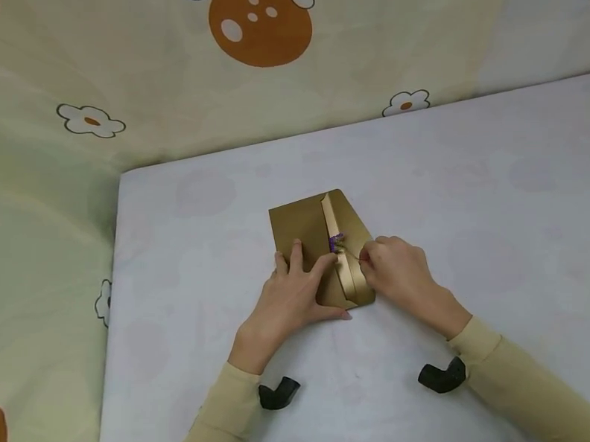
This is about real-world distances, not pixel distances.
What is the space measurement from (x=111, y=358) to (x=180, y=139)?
16.63 inches

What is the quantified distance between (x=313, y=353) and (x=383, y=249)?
0.674 ft

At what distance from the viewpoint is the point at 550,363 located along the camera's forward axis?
0.396 meters

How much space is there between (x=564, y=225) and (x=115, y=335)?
0.717 m

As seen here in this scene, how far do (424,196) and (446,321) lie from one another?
24.8 cm

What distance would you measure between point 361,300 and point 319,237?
12.7 cm

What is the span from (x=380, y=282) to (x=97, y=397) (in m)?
0.454

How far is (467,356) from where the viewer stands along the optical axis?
364 mm

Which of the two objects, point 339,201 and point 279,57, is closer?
point 279,57

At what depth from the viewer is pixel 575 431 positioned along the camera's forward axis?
0.288m

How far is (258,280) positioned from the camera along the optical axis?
57.3cm

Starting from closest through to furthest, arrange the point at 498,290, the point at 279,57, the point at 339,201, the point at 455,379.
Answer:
1. the point at 455,379
2. the point at 498,290
3. the point at 279,57
4. the point at 339,201

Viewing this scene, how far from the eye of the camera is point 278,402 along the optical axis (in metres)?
0.434

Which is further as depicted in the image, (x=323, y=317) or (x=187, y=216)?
(x=187, y=216)

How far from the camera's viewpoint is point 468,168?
0.546 m

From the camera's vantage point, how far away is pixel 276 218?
60.6 centimetres

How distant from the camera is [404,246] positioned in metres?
0.434

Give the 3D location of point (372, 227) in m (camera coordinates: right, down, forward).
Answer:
(0.127, 0.012, 0.558)

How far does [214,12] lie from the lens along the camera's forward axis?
46.9cm

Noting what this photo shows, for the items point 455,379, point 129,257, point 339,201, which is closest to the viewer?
point 455,379

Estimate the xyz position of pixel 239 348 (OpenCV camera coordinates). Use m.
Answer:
(-0.065, 0.169, 0.421)

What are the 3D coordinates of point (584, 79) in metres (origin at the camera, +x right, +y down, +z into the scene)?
(0.551, -0.302, 0.606)
